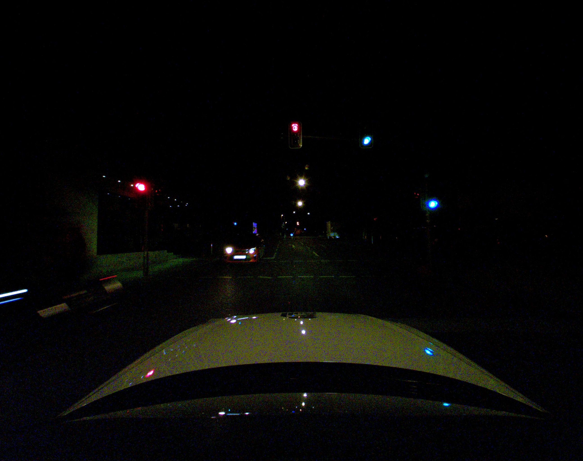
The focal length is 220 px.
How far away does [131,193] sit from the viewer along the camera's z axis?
883 centimetres

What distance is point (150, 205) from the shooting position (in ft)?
25.7

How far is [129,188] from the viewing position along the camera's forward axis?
322 inches

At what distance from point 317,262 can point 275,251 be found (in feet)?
20.7

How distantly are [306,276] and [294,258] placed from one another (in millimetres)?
4896

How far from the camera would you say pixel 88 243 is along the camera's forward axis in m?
3.62

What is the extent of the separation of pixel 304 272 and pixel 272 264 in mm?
2705

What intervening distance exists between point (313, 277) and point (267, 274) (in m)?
1.79

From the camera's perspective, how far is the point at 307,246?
72.5ft

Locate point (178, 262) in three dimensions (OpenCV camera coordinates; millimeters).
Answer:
(-5653, 1585, 10541)

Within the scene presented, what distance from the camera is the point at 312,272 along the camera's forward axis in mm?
8024

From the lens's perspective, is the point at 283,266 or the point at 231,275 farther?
the point at 283,266

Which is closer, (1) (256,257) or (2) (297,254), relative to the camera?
(1) (256,257)

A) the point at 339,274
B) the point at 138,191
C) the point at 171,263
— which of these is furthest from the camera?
the point at 171,263

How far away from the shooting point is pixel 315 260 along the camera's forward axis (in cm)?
1142

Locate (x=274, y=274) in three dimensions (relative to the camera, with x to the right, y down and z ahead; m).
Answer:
(-0.78, 1.60, 7.92)

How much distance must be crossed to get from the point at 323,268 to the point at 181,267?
19.7ft

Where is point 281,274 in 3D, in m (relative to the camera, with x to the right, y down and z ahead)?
(-0.49, 1.58, 7.61)

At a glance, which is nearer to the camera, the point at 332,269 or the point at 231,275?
the point at 231,275

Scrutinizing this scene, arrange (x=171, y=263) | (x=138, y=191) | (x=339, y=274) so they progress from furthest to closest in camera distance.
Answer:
(x=171, y=263)
(x=138, y=191)
(x=339, y=274)

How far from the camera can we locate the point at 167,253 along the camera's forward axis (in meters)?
11.6

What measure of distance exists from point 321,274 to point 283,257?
5678mm

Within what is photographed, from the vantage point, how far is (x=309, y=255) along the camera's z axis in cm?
1366
